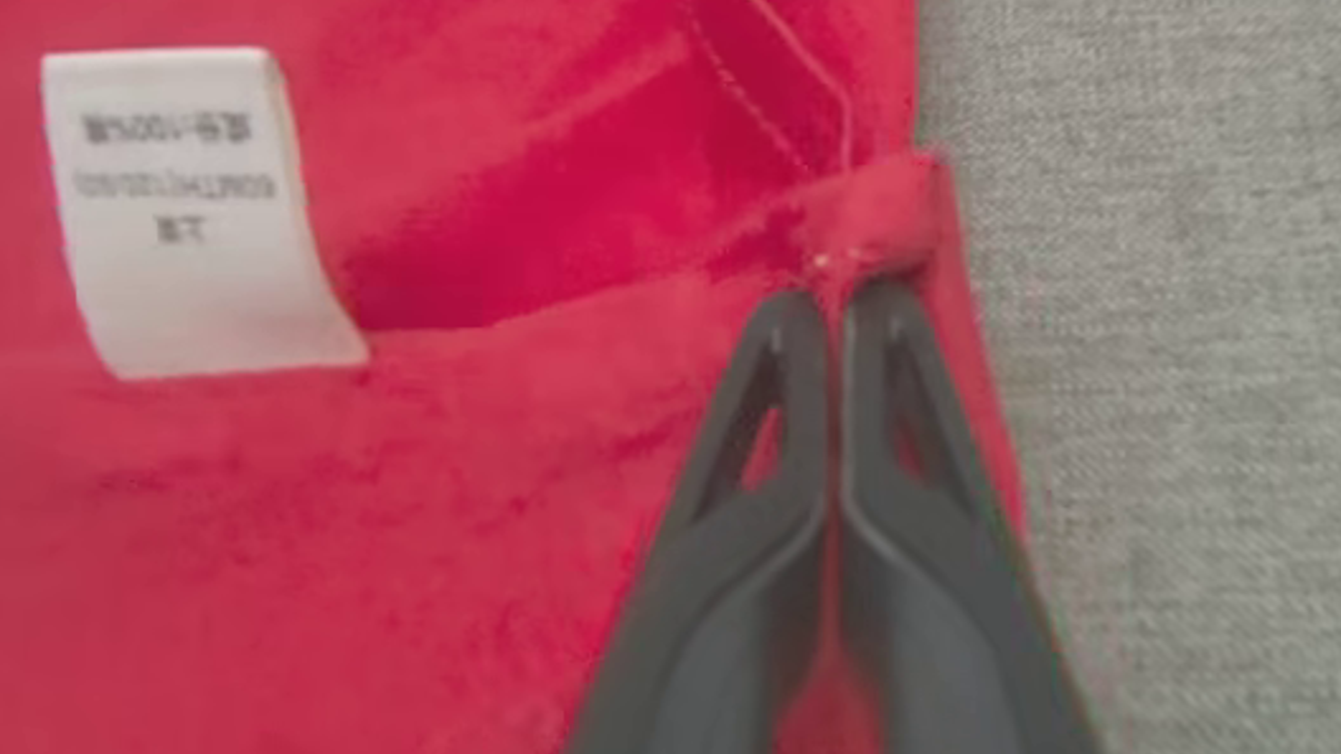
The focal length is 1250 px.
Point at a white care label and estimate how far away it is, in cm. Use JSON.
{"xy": [204, 290], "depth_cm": 11.5}
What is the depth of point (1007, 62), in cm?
14.7
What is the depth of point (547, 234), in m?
0.14
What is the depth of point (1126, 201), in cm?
13.2
